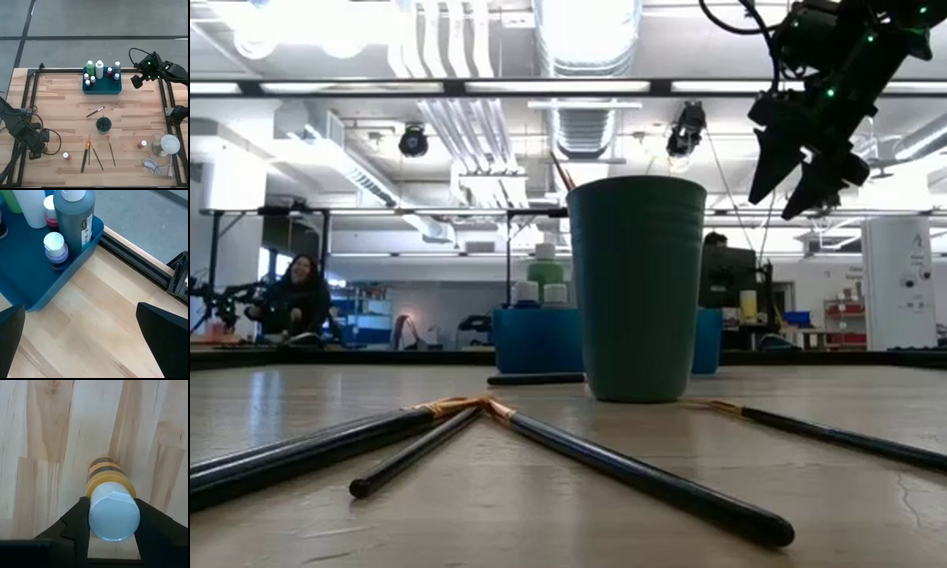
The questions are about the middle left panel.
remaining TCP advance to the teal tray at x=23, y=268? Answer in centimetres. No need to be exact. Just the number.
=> 22
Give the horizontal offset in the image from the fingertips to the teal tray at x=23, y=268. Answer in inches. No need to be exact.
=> 4 left
